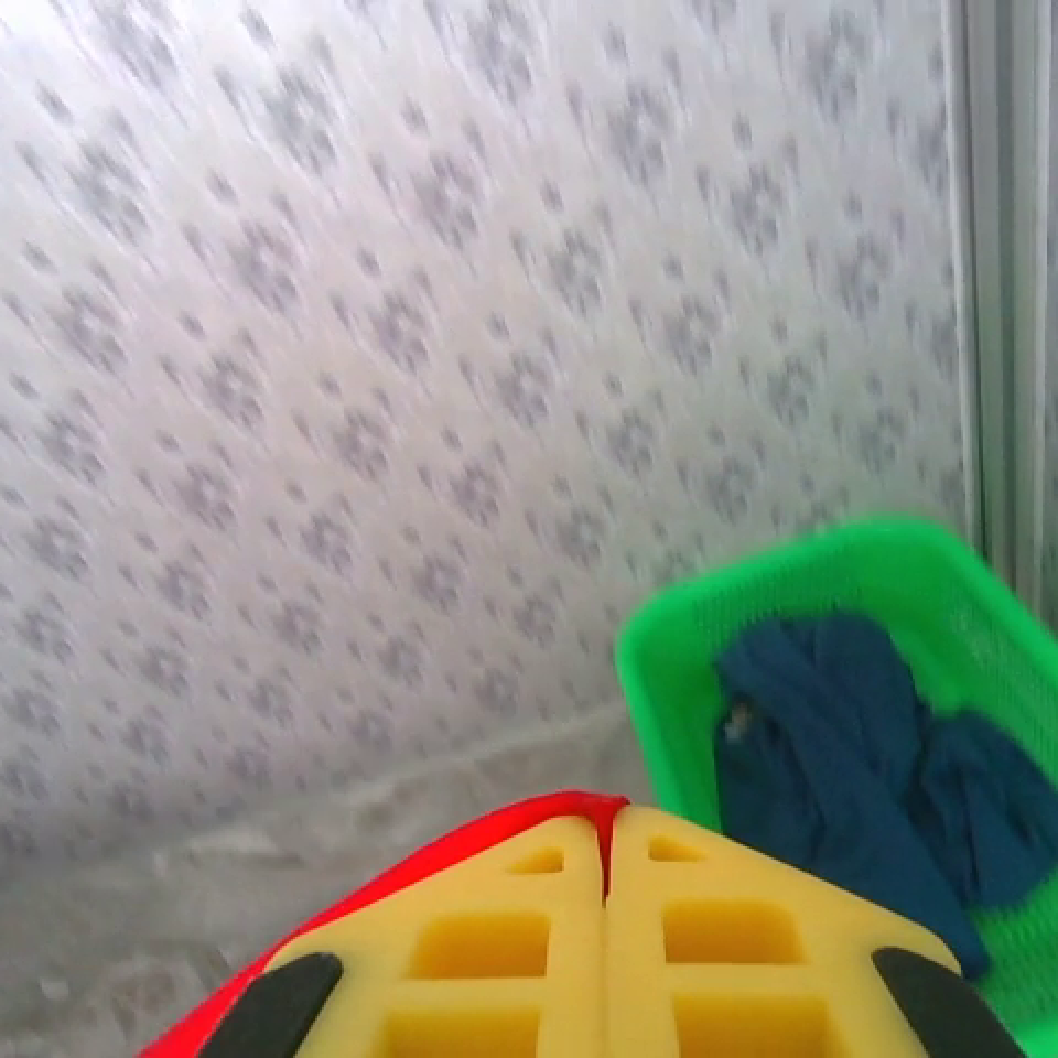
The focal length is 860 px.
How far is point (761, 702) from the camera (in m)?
0.59
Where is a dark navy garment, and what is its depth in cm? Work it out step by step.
Location: (878, 772)
Edges: (720, 658), (1012, 906)
Span in the image = sqrt((1012 - 720)^2 + (906 - 658)^2) = 383 px
Real span ≈ 23.8 cm
Distance = focal length * real span / span in the image = 860 * 23.8 / 383 = 53.4 cm
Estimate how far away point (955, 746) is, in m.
0.56
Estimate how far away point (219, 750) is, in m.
0.73
